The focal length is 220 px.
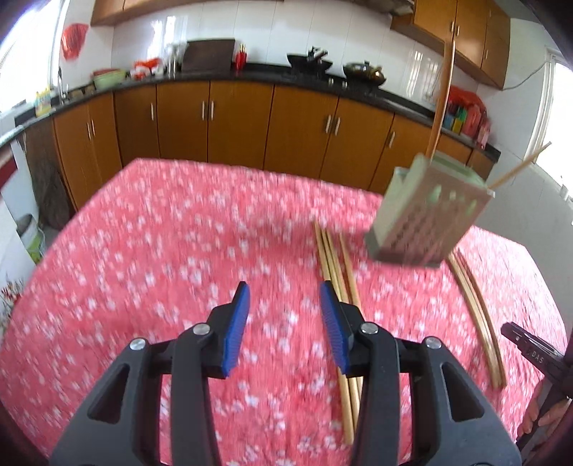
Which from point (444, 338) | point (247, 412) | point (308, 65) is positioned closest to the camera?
point (247, 412)

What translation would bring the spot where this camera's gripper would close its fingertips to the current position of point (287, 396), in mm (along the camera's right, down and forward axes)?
(1, 86, 1)

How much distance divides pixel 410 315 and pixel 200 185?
32.9cm

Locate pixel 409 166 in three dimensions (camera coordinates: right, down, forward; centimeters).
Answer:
(85.8, -46.5, 130.0)

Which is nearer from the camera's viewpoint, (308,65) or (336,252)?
(336,252)

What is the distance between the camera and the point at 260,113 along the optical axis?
1117 mm

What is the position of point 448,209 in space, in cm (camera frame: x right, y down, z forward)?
(18.0, -2.7, 19.3)

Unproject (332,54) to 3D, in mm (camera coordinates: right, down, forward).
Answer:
(352, -1370, 1236)

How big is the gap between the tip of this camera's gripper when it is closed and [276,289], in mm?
76

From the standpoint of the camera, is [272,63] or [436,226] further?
[272,63]

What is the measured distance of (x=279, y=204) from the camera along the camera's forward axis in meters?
0.305

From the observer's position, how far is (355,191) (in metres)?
0.372

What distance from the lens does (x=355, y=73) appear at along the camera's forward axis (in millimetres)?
1090

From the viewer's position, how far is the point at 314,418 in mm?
120

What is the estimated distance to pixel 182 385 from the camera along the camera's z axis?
0.048 m

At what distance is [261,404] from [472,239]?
492mm

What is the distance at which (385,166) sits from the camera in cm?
132.1

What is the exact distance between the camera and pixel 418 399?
1.89 inches

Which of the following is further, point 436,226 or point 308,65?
point 308,65

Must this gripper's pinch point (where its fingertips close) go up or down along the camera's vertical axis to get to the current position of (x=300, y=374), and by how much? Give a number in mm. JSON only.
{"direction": "down", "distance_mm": 75}

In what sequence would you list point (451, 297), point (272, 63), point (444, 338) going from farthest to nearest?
point (272, 63) > point (451, 297) > point (444, 338)

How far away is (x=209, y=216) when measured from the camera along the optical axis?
263 millimetres

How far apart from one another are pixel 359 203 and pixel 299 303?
0.704 ft

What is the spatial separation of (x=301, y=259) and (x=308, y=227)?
0.057m

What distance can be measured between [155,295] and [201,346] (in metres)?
0.141

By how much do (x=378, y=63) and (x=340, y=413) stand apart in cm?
199.6

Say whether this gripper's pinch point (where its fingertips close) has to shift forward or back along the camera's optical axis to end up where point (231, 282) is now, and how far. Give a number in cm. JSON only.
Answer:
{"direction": "forward", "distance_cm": 7.0}
